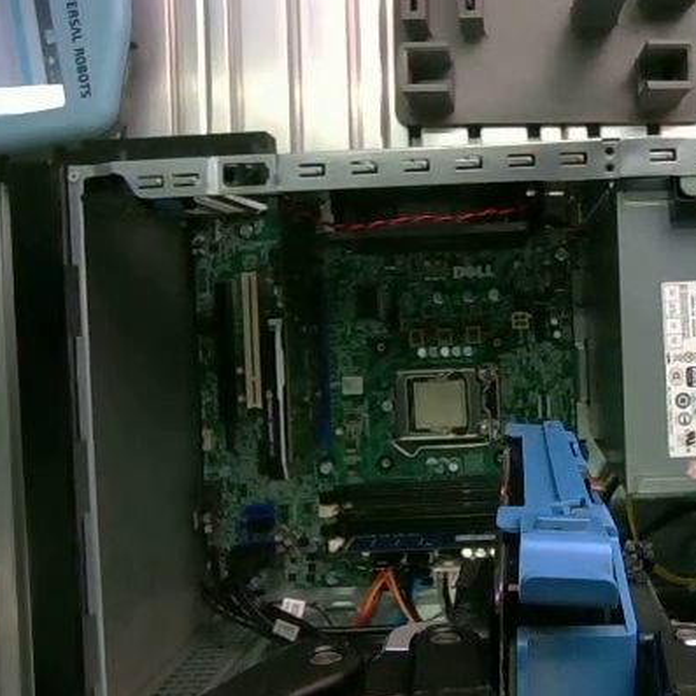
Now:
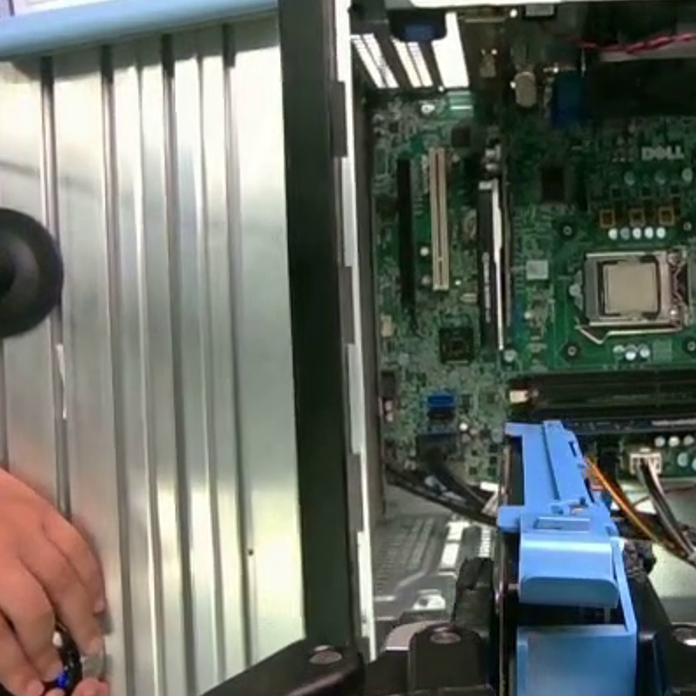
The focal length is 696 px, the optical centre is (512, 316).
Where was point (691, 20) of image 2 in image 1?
[412, 200]
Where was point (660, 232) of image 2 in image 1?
[467, 350]
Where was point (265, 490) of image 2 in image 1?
hidden
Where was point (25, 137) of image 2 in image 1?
out of view
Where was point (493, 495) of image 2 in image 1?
[283, 617]
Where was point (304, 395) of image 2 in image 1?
[37, 563]
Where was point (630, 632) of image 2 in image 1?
on the gripper
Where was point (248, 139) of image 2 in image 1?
hidden
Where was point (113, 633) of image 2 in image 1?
out of view
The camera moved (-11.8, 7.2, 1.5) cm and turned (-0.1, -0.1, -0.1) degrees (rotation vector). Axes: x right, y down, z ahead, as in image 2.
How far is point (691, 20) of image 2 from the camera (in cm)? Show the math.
In image 1: (412, 200)
Lens distortion: small
Without the rotation = (412, 200) rotated by (0.1, 0.1, 0.1) degrees = (413, 199)
Parallax in x = 413 - 691 = -278 px
Pixels from centre = 413 - 512 = -99 px
Depth = (focal length × move right - pixels from centre × move ahead) / parallax = (696 × (-11.8) - (-99) × 1.5) / (-278) = (-8212.8 - (-148.5)) / (-278) = -8064.3 / (-278) = 29.0 cm
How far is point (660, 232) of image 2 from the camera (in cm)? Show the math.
In image 1: (467, 350)
Lens distortion: small
Without the rotation = (467, 350) rotated by (0.1, 0.1, 0.1) degrees = (468, 349)
Parallax in x = 468 - 660 = -192 px
Pixels from centre = 468 - 512 = -44 px
Depth = (focal length × move right - pixels from centre × move ahead) / parallax = (696 × (-11.8) - (-44) × 1.5) / (-192) = (-8212.8 - (-66)) / (-192) = -8146.8 / (-192) = 42.4 cm
